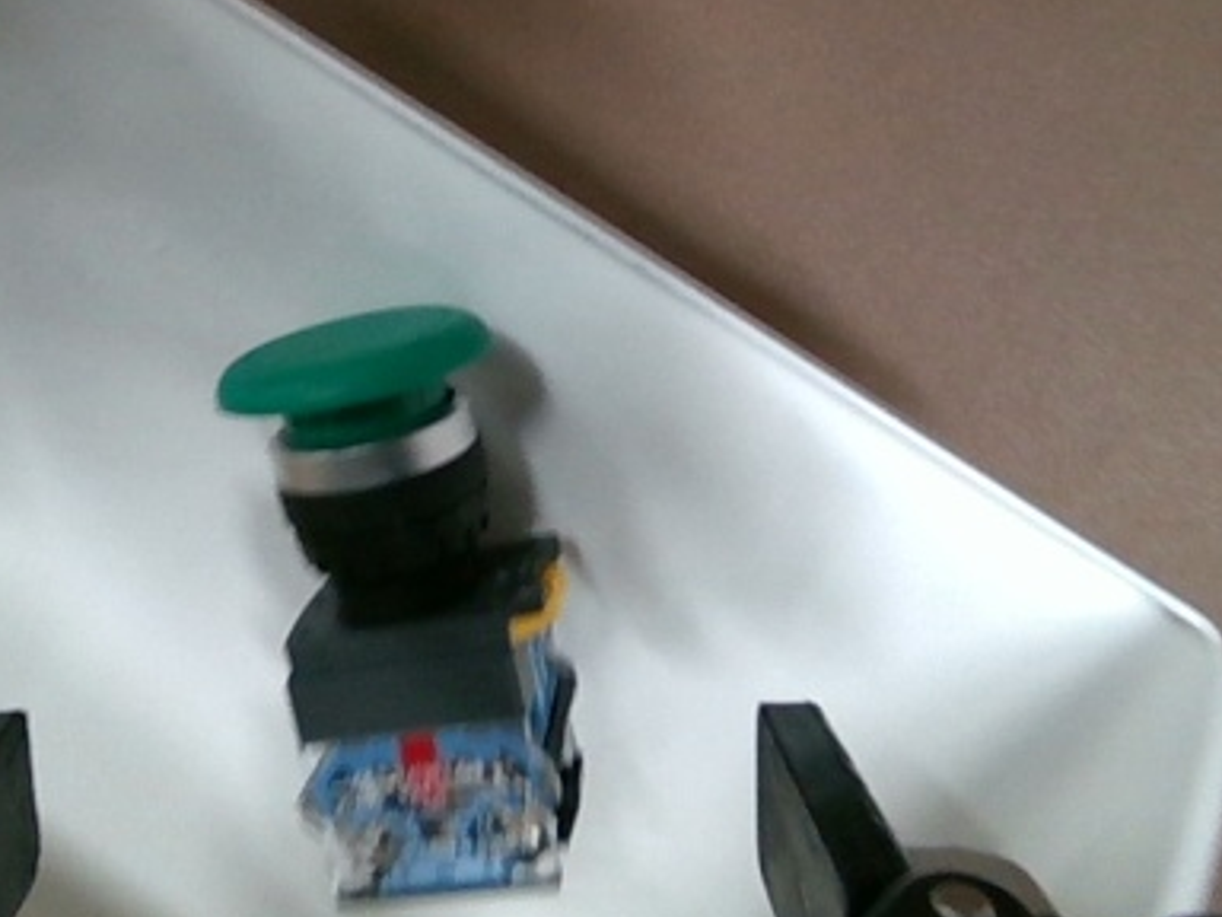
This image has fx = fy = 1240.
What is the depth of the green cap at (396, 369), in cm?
18.2
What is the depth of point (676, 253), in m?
0.260
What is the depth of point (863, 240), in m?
0.253
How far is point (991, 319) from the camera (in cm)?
25.0
